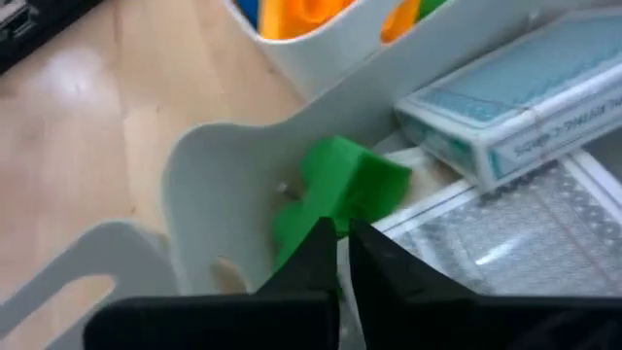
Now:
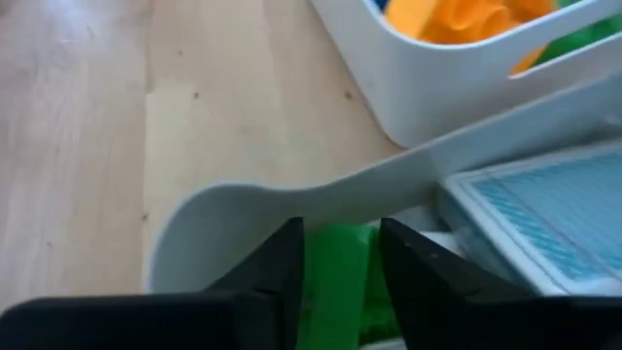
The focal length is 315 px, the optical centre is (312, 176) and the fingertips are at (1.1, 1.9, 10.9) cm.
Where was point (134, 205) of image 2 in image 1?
[125, 202]
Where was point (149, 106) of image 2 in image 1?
[126, 127]
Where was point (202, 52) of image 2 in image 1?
[159, 78]
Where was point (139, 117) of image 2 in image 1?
[120, 136]
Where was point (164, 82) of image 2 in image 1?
[135, 108]
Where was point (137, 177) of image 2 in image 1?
[124, 180]
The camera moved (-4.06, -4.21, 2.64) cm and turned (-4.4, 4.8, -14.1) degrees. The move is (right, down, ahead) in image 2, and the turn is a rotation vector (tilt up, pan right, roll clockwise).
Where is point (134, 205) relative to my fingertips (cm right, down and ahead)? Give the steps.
Match in image 1: (125, 202)
Lens distortion: small
Without the rotation = (125, 202) rotated by (4.4, -4.8, 14.1) degrees = (89, 126)
Disparity in y = 126 - 205 = -79 px
Pixels from centre = 126 - 176 = -50 px
Depth = (focal length * move down - pixels from centre * move ahead) / disparity = (315 * (-4.21) - (-50) * 2.64) / (-79) = (-1326.15 - (-132)) / (-79) = -1194.15 / (-79) = 15.1 cm
Right of the camera = (x - centre x) * depth / focal length = (134 - 312) * 15.1 / 315 = -8.5 cm
Down from the camera = (y - centre y) * depth / focal length = (205 - 176) * 15.1 / 315 = 1.4 cm
Offset = (right, down, depth) - fingertips = (-8.5, 1.4, 15.1) - (1.1, 1.9, 10.9) = (-9.6, -0.5, 4.2) cm
Between the fingers? no
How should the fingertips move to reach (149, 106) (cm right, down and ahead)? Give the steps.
Match in image 1: (126, 127)
Lens distortion: small
Without the rotation = (126, 127) rotated by (4.4, -4.8, 14.1) degrees = (107, 48)
Disparity in y = 48 - 106 = -58 px
Pixels from centre = 48 - 176 = -128 px
Depth = (focal length * move down - pixels from centre * move ahead) / disparity = (315 * (-4.21) - (-128) * 2.64) / (-58) = (-1326.15 - (-337.92)) / (-58) = -988.23 / (-58) = 17.0 cm
Right of the camera ≈ -8.9 cm
Down from the camera ≈ -3.8 cm
Offset = (right, down, depth) - fingertips = (-8.9, -3.8, 17.0) - (1.1, 1.9, 10.9) = (-10.0, -5.7, 6.1) cm
Between the fingers? no
